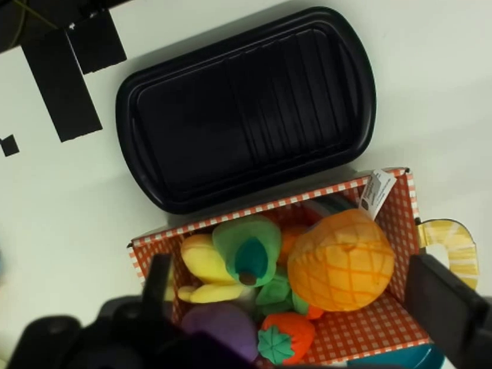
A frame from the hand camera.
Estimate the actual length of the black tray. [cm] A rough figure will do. 26 cm
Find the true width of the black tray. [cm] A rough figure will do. 16 cm
